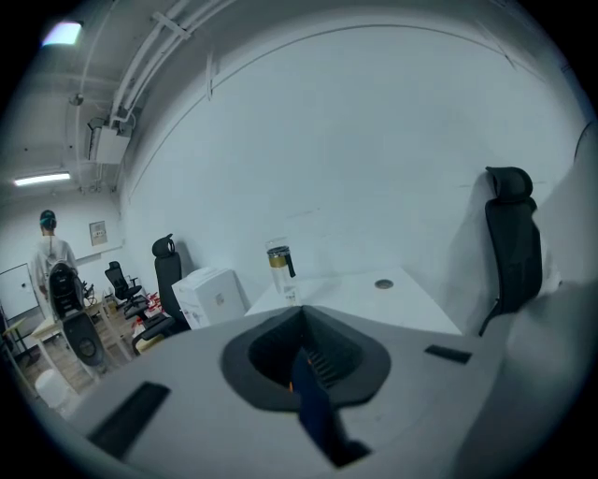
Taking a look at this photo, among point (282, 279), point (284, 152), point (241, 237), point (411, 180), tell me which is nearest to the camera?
point (282, 279)

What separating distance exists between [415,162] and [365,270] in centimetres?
50.2

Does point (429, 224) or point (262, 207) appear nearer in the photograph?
point (429, 224)

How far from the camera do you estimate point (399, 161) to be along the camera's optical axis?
0.45m

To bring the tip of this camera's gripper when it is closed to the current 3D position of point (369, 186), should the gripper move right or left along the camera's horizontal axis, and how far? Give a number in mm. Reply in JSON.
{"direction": "right", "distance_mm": 269}

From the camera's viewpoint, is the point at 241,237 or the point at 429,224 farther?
the point at 241,237

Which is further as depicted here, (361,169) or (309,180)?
(309,180)

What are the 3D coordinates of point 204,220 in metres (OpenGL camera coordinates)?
(-0.646, 0.119, -0.838)

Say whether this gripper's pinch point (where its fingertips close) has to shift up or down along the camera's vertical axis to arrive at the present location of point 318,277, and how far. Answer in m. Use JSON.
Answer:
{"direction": "down", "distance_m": 0.132}

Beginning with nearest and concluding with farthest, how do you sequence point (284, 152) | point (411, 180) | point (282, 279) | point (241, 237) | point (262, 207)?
1. point (282, 279)
2. point (411, 180)
3. point (284, 152)
4. point (262, 207)
5. point (241, 237)

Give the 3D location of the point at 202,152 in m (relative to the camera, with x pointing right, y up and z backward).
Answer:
(-0.656, 0.571, -0.747)

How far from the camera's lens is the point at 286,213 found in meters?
0.64

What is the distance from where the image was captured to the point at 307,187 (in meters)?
0.59

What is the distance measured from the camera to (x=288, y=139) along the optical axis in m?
0.57

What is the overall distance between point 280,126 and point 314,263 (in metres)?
0.67

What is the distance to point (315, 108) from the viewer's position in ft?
1.64

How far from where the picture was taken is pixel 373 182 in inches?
19.82

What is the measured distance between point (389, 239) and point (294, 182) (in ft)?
1.55

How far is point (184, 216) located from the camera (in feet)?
3.00

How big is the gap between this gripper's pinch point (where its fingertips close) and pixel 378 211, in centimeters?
53.6

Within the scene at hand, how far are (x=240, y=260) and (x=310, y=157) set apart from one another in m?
0.67

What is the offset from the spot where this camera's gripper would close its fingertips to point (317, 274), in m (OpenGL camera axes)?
(0.072, -0.120, -0.539)

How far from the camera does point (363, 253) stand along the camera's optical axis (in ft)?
1.86

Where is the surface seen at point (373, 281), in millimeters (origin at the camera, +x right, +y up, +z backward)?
(278, -165, -488)

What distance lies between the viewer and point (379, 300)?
1.214ft

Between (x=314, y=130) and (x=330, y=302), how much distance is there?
689mm

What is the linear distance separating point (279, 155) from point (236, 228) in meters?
0.45
